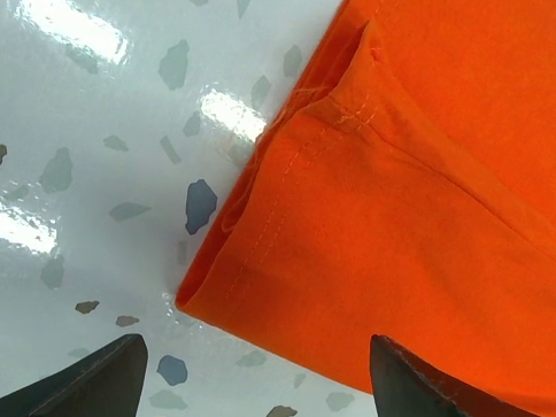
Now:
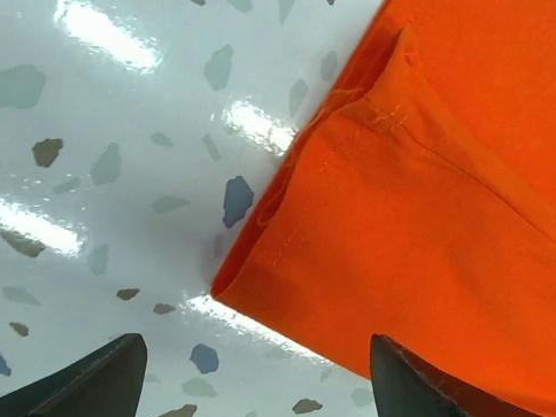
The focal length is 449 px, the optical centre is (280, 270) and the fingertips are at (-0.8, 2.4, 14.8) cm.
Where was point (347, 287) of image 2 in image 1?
[319, 292]
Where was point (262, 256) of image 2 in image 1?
[228, 263]
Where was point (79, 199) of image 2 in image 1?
[28, 208]
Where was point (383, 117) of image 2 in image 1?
[349, 116]
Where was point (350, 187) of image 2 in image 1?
[318, 189]
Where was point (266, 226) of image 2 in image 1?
[230, 231]
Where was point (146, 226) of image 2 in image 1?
[104, 235]
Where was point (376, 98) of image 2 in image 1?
[341, 96]
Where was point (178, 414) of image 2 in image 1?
out of view
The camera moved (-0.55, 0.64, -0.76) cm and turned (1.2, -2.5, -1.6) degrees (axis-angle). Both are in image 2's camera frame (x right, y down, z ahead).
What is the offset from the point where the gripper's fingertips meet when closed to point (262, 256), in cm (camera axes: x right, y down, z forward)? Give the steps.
Same point in image 1: (228, 263)
Lens distortion: small
Without the rotation = (228, 263) rotated by (-1.2, 2.5, 1.6) degrees = (248, 271)
Shift in y = 271 - 256 = 15 px
Pixels from centre = 271 - 270 = 1 px
Depth = (focal length × move down - pixels from centre × move ahead) / shift = (449 × 0.64 - 1 × (-0.76)) / 15 = (287.36 - (-0.76)) / 15 = 288.12 / 15 = 19.2 cm
Right of the camera = (x - centre x) × depth / focal length = (262 - 280) × 19.2 / 449 = -0.8 cm
Down from the camera = (y - centre y) × depth / focal length = (256 - 270) × 19.2 / 449 = -0.6 cm
From the fingertips = (right, down, depth) - fingertips = (-0.8, -0.6, 19.2) - (-0.8, 2.4, 14.8) = (0.0, -3.0, 4.4) cm
Between the fingers? no
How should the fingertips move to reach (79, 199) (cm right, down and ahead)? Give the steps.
Same point in image 1: (28, 208)
Lens distortion: small
Without the rotation = (28, 208) rotated by (-1.2, 2.5, 1.6) degrees = (55, 212)
Shift in x = 55 - 79 = -24 px
Pixels from centre = 55 - 280 = -225 px
Depth = (focal length × move right - pixels from centre × move ahead) / shift = (449 × (-0.55) - (-225) × (-0.76)) / (-24) = (-246.95 - 171) / (-24) = -417.95 / (-24) = 17.4 cm
Right of the camera = (x - centre x) × depth / focal length = (79 - 280) × 17.4 / 449 = -7.8 cm
Down from the camera = (y - centre y) × depth / focal length = (199 - 270) × 17.4 / 449 = -2.8 cm
From the fingertips = (right, down, depth) - fingertips = (-7.8, -2.8, 17.4) - (-0.8, 2.4, 14.8) = (-7.0, -5.2, 2.6) cm
Between the fingers? no
